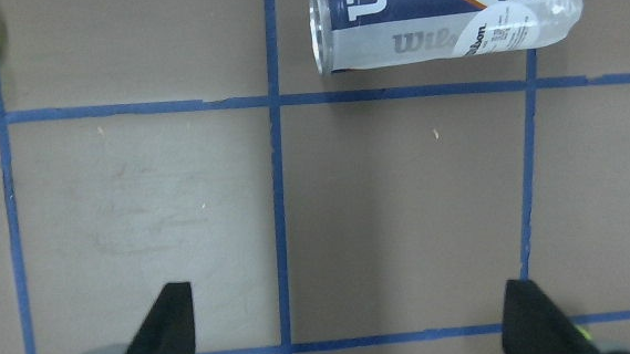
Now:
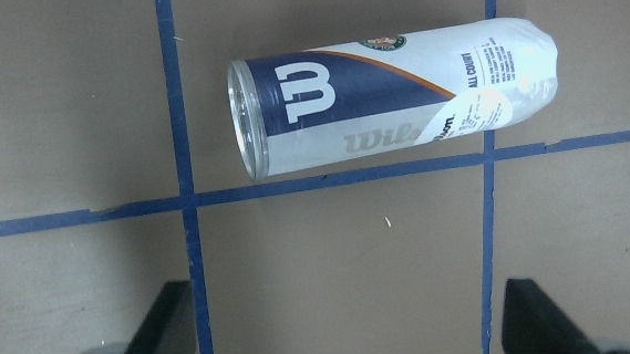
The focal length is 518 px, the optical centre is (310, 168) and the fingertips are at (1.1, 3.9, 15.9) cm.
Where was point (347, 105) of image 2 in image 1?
[396, 9]
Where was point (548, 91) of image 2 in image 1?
[573, 10]
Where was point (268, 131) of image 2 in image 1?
[334, 27]
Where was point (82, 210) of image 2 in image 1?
[198, 100]
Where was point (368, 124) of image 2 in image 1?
[412, 26]
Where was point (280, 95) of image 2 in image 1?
[344, 1]
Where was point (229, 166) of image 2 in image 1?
[307, 75]
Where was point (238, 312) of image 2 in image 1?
[307, 197]
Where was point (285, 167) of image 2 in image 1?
[346, 62]
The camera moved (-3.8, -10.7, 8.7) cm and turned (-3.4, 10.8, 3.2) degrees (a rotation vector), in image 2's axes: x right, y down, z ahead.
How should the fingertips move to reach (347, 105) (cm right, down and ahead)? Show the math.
Match in image 1: (396, 9)
Lens distortion: small
With the camera's turn undone = (396, 9) rotated by (3.4, -10.8, -3.2) degrees = (288, -25)
Disparity in y = -25 - 105 = -130 px
Pixels from centre = -25 - 168 = -193 px
Depth = (focal length × move down - pixels from centre × move ahead) / disparity = (518 × (-10.7) - (-193) × 8.7) / (-130) = (-5542.6 - (-1679.1)) / (-130) = -3863.5 / (-130) = 29.7 cm
Right of the camera = (x - centre x) × depth / focal length = (347 - 310) × 29.7 / 518 = 2.1 cm
Down from the camera = (y - centre y) × depth / focal length = (105 - 168) × 29.7 / 518 = -3.6 cm
Offset = (right, down, depth) - fingertips = (2.1, -3.6, 29.7) - (1.1, 3.9, 15.9) = (1.0, -7.5, 13.8) cm
Between the fingers? no
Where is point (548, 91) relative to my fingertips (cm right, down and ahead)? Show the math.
Match in image 1: (573, 10)
Lens distortion: small
With the camera's turn undone = (573, 10) rotated by (3.4, -10.8, -3.2) degrees = (454, -23)
Disparity in y = -23 - 91 = -114 px
Pixels from centre = -23 - 168 = -191 px
Depth = (focal length × move down - pixels from centre × move ahead) / disparity = (518 × (-10.7) - (-191) × 8.7) / (-114) = (-5542.6 - (-1661.7)) / (-114) = -3880.9 / (-114) = 34.0 cm
Right of the camera = (x - centre x) × depth / focal length = (548 - 310) × 34.0 / 518 = 15.6 cm
Down from the camera = (y - centre y) × depth / focal length = (91 - 168) × 34.0 / 518 = -5.1 cm
Offset = (right, down, depth) - fingertips = (15.6, -5.1, 34.0) - (1.1, 3.9, 15.9) = (14.5, -9.0, 18.1) cm
Between the fingers? no
